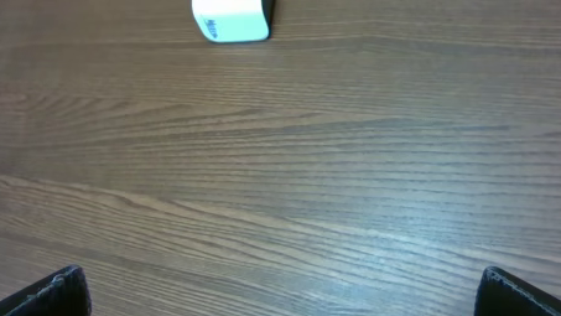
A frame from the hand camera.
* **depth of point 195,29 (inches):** 21.3
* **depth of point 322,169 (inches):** 16.8
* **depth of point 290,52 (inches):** 19.1
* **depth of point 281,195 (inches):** 16.9
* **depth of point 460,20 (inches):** 17.3
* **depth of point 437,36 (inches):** 17.3
